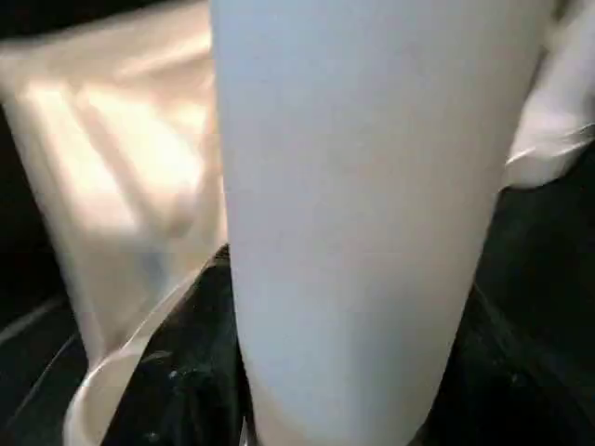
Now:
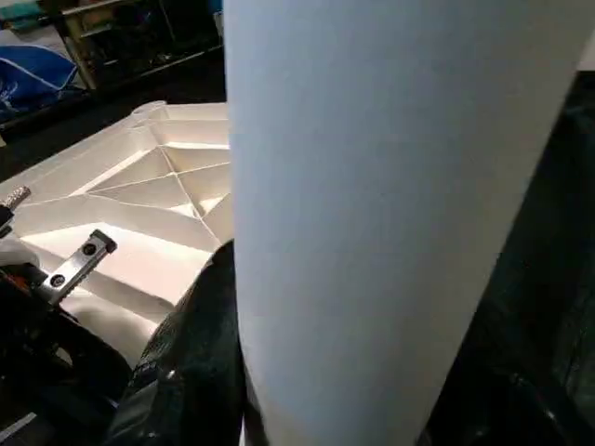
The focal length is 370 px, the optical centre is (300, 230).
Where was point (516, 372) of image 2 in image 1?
on the gripper
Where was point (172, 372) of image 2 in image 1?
on the gripper
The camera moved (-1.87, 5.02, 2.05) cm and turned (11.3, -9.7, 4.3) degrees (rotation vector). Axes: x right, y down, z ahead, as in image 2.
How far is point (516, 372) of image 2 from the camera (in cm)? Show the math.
Match in image 1: it moves with the camera, so can't triangulate
Depth ≈ 6.1 cm
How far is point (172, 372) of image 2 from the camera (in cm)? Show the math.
Match in image 1: it moves with the camera, so can't triangulate
Depth ≈ 5.9 cm
